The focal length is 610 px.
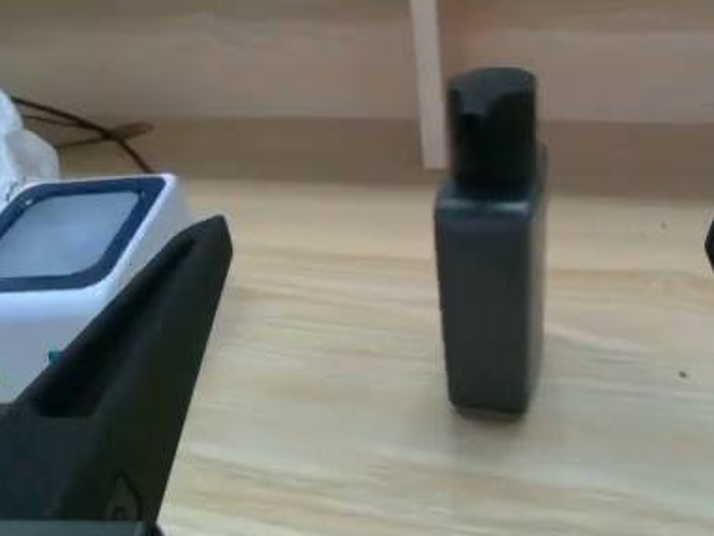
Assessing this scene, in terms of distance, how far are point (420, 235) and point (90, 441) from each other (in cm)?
30.9

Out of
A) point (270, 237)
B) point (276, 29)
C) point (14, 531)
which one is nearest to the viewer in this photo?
point (14, 531)

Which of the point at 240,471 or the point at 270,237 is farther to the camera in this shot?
the point at 270,237

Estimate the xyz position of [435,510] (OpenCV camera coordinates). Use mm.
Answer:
(29, 88, 223)

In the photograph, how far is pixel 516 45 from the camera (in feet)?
1.492

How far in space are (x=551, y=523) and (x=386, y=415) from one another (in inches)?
3.20

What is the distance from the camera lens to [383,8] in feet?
1.593

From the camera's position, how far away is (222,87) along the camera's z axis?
1.936ft

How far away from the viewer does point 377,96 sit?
536mm

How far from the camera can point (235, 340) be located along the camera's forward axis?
322 millimetres

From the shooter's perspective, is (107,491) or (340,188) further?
(340,188)

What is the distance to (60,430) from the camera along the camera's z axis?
0.258 feet

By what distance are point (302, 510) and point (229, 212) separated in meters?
0.255

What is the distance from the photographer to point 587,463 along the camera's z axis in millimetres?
226

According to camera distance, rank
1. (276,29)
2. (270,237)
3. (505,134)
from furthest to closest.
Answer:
(276,29)
(270,237)
(505,134)

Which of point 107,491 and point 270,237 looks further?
point 270,237

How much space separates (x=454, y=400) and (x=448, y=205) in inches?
3.58

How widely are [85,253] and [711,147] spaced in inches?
15.63

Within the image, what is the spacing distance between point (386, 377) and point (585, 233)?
0.503 ft

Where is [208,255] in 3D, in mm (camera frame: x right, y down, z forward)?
(-25, -2, 111)

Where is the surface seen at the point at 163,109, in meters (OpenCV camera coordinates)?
(-0.188, -0.157, 0.631)

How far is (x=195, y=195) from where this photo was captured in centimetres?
47.3

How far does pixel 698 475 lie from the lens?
213 mm
